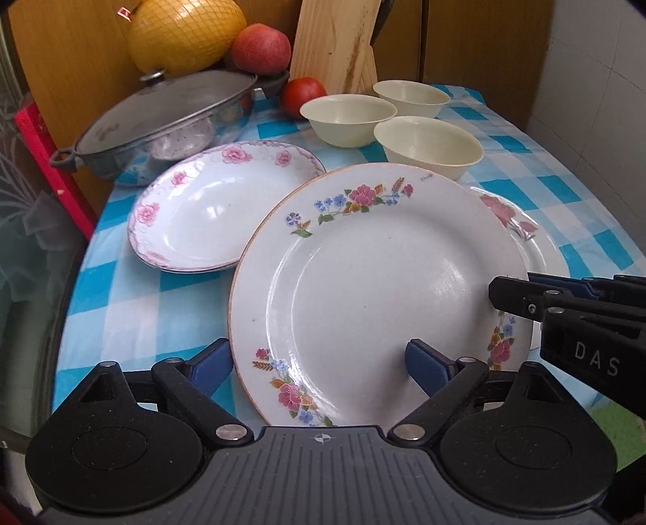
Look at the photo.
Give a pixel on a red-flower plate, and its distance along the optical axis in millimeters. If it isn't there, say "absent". 521,226, 230 mm
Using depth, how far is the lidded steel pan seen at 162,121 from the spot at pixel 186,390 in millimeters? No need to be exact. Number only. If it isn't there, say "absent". 283
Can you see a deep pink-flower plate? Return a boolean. True
